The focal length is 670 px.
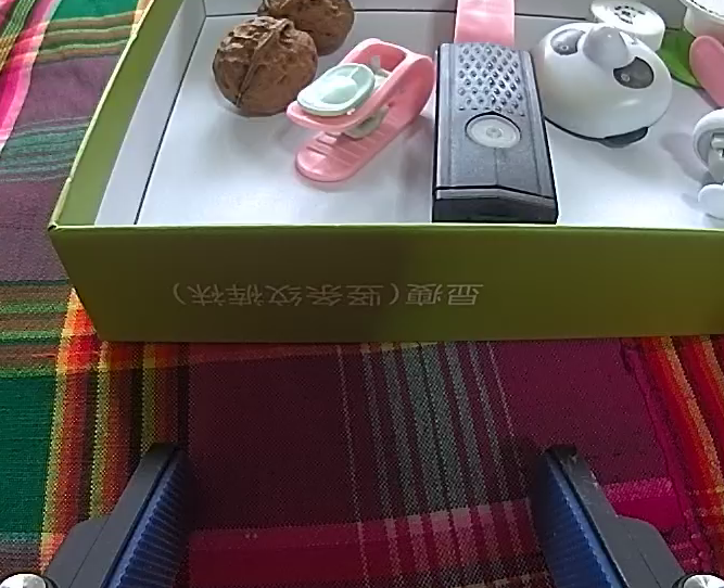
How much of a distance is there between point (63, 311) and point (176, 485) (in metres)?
0.060

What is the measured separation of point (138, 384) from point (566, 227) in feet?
0.301

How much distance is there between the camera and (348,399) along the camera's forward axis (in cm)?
13.5

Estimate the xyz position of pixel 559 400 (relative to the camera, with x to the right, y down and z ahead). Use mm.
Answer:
(41, 22, 134)

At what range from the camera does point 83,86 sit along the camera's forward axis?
20.5 centimetres

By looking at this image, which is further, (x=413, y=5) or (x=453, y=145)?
(x=413, y=5)

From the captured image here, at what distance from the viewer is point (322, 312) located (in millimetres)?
131

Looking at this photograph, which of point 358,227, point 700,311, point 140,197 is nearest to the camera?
point 358,227

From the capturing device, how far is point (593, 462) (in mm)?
125

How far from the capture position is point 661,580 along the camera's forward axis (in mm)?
78

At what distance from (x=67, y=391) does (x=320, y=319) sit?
2.28 inches

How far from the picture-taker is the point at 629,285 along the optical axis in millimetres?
126

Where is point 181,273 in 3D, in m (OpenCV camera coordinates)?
(-0.034, -0.004, 0.121)

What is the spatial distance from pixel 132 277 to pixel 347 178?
0.224ft

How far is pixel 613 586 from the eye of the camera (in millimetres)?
78

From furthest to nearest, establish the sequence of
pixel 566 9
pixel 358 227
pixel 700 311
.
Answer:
pixel 566 9, pixel 700 311, pixel 358 227

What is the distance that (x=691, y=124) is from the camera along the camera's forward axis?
0.192 meters

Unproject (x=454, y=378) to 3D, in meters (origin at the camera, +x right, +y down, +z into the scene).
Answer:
(0.019, 0.017, 0.137)

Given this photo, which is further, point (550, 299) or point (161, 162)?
point (161, 162)

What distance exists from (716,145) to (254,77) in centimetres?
12.9

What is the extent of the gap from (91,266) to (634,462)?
0.114m

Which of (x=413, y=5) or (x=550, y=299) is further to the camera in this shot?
(x=413, y=5)

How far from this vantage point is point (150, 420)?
13.1cm
